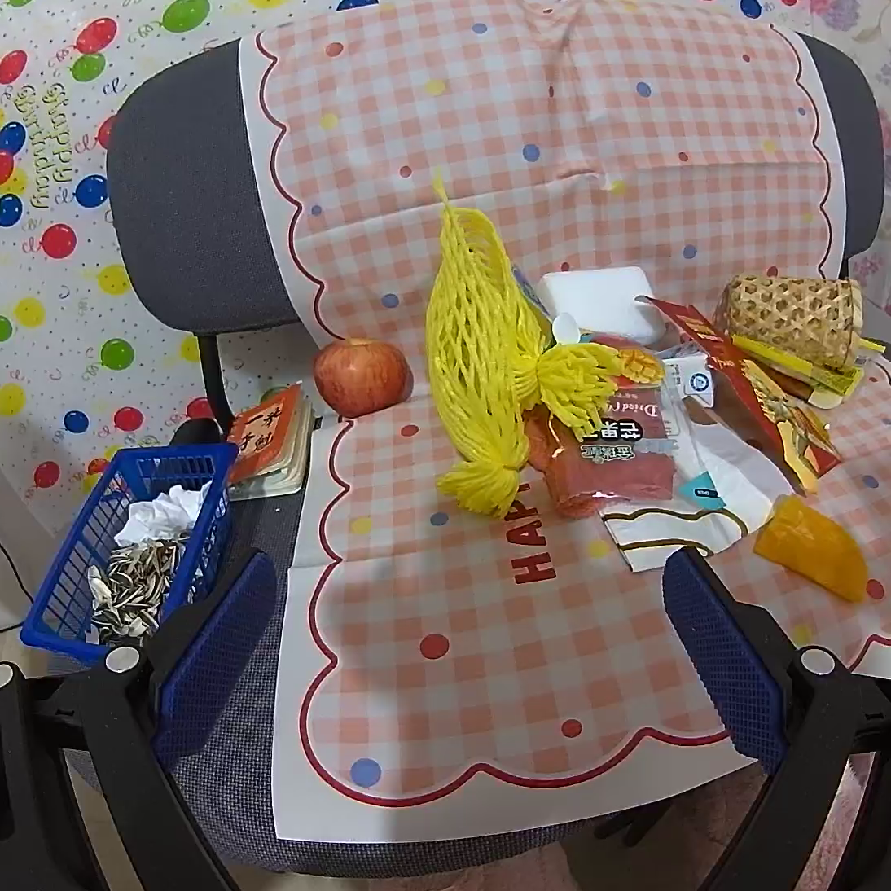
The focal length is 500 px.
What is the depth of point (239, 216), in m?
0.367
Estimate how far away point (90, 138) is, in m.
0.361
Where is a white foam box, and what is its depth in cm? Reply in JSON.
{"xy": [598, 298], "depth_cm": 39.6}
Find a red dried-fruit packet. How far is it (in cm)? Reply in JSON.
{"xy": [618, 457], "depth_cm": 27.5}
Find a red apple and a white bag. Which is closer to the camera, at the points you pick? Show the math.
Red apple: pixel (359, 377), depth ≈ 40.7 cm
White bag: pixel (691, 514), depth ≈ 27.3 cm
Comparison: 27.3 < 40.7
Closer: white bag
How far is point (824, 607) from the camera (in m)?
0.213
